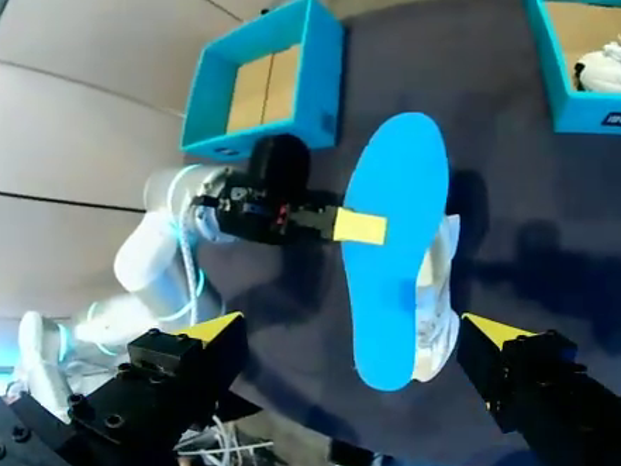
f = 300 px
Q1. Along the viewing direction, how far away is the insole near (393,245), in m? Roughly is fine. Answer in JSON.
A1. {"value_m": 0.23}

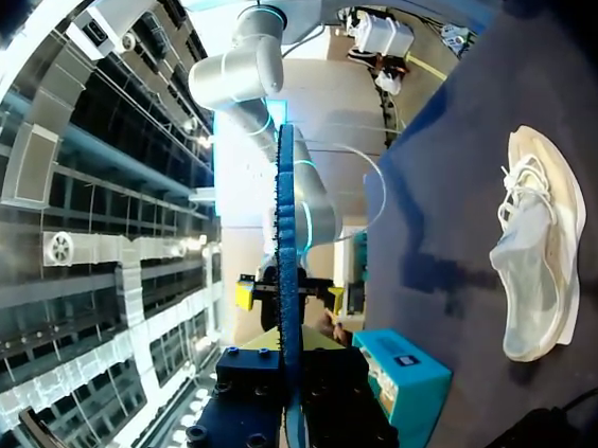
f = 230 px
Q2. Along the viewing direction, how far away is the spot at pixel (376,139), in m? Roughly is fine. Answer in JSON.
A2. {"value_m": 2.25}

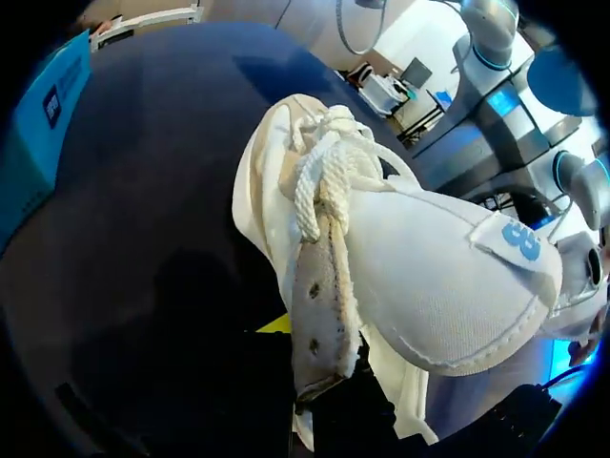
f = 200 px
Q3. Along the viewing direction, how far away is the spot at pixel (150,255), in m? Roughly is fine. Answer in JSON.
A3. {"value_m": 0.14}

